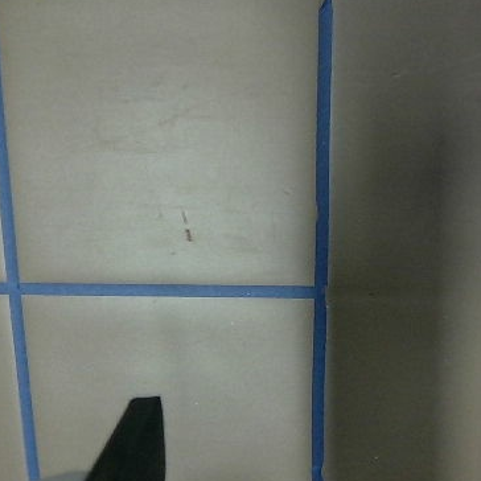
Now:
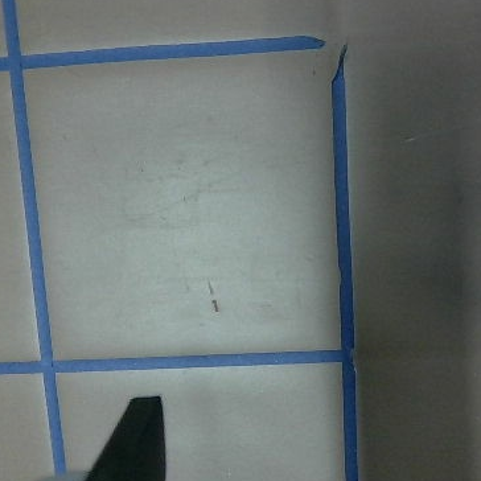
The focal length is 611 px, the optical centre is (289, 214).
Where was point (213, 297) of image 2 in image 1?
[186, 227]
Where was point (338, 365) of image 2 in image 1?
[310, 301]
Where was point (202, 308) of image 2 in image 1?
[175, 237]
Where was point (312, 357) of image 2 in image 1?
[284, 292]
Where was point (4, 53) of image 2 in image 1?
out of view
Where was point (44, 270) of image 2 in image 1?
[11, 189]
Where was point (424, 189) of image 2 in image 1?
[408, 128]
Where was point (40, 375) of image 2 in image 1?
[5, 297]
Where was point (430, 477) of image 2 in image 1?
[392, 414]
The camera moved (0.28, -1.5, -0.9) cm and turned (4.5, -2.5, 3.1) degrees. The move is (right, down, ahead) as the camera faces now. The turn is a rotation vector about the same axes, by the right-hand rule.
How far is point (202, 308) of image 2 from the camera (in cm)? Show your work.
In image 1: (175, 237)
Lens distortion: small
With the camera's turn undone = (175, 237) rotated by (-4.5, 2.5, -3.1) degrees = (204, 290)
Shift in y = 290 − 308 = -18 px
Pixels from centre = 290 − 214 = 76 px
Depth = (focal length × move down − pixels from centre × move ahead) ÷ shift = (611 × (-1.5) − 76 × (-0.9)) ÷ (-18) = (-916.5 − (-68.4)) ÷ (-18) = -848.1 ÷ (-18) = 47.1 cm
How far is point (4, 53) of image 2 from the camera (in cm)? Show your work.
In image 1: out of view, so can't triangulate
Estimated depth ≈ 45.8 cm
